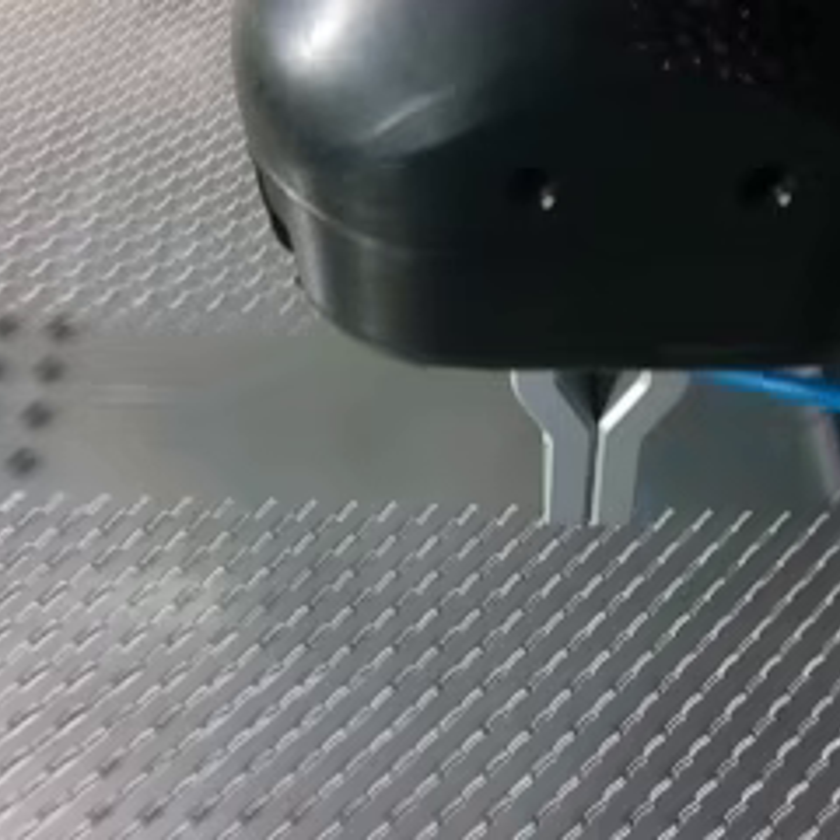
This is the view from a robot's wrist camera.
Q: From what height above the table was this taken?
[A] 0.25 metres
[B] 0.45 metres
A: B
